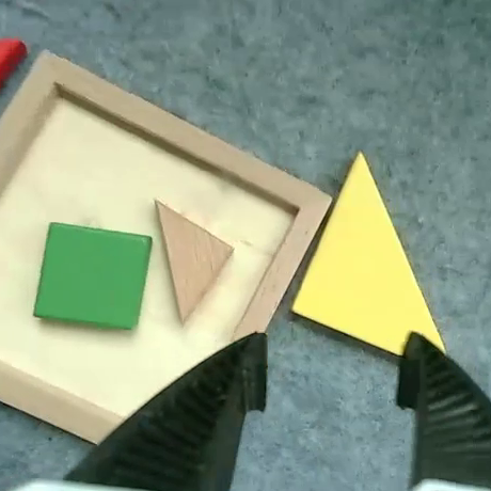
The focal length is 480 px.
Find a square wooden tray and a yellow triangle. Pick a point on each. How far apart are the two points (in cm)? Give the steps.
Square wooden tray: pixel (79, 152), depth ≈ 18.3 cm
Yellow triangle: pixel (360, 290), depth ≈ 18.4 cm
Gap in the image plane ≈ 11.9 cm
Depth gap = 18.4 - 18.3 = 0.1 cm
Distance = sqrt(gap in the image plane^2 + depth gap^2) = sqrt(11.9^2 + 0.1^2) = 11.9 cm
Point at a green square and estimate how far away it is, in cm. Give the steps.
Location: (94, 271)
Edges: (42, 268), (144, 284)
Span in the image = sqrt((144 - 42)^2 + (284 - 268)^2) = 103 px
True span ≈ 3.6 cm
Depth = focal length * true span / span in the image = 480 * 3.6 / 103 = 16.8 cm
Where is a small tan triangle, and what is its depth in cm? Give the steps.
Location: (198, 256)
Edges: (169, 261), (231, 248)
Span in the image = sqrt((231 - 169)^2 + (261 - 248)^2) = 63 px
True span ≈ 2.3 cm
Depth = focal length * true span / span in the image = 480 * 2.3 / 63 = 17.5 cm
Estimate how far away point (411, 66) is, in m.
0.20
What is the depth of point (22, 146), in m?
0.18
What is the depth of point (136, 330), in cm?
18.2
